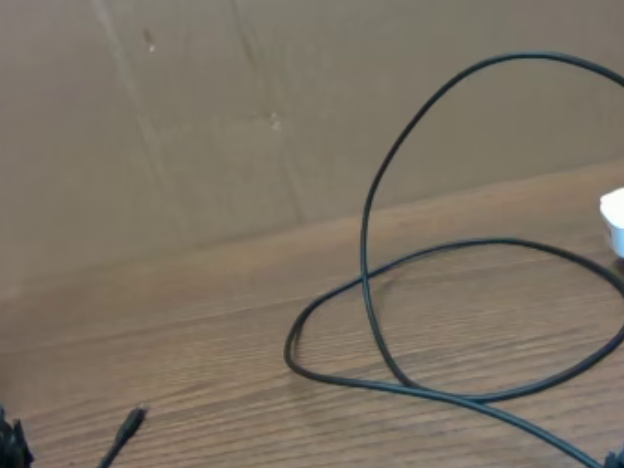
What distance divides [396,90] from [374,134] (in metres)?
0.050

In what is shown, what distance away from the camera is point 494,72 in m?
0.560

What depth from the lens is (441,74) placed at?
1.870 ft

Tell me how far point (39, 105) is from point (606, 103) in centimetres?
58.9

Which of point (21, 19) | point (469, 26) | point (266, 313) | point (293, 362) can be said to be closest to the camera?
point (293, 362)

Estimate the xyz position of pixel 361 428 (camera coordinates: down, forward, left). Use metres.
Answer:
(0.117, 0.356, -0.030)

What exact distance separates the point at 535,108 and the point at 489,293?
0.742 ft

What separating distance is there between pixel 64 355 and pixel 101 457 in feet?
0.578

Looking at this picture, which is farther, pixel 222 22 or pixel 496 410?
pixel 222 22

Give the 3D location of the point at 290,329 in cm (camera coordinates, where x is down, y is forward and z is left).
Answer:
(7.6, 47.6, 1.7)

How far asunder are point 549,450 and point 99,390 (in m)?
0.348

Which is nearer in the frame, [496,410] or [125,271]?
[496,410]

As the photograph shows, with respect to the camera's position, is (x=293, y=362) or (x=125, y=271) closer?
(x=293, y=362)

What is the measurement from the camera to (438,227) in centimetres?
55.7

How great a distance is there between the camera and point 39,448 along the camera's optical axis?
0.440 m

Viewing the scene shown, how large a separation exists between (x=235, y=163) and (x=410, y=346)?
0.321 metres

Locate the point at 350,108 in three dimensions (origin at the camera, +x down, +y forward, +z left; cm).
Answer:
(-12.7, 60.1, -4.0)

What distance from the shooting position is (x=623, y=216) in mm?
378

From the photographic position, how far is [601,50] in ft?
1.754

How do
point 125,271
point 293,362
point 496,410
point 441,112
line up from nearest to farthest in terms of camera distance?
point 496,410 → point 293,362 → point 441,112 → point 125,271

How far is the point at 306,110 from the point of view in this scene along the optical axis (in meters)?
0.609

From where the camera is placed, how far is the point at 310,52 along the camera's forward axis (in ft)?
1.917

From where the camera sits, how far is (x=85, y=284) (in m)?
0.703
